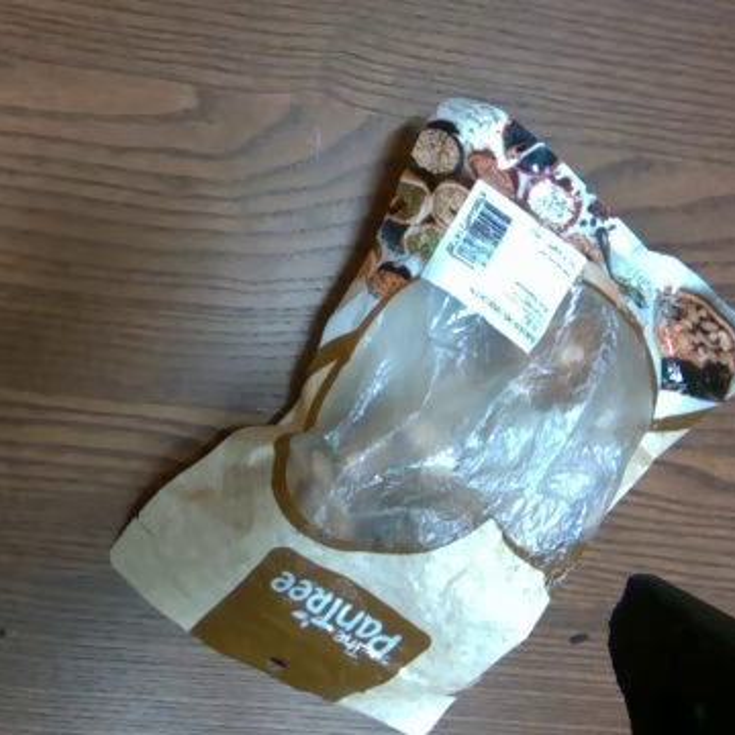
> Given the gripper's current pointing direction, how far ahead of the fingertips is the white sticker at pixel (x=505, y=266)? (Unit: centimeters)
About 13.9 cm, forward only.
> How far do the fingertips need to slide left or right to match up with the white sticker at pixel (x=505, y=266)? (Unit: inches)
Should be 2.7 in to the right.
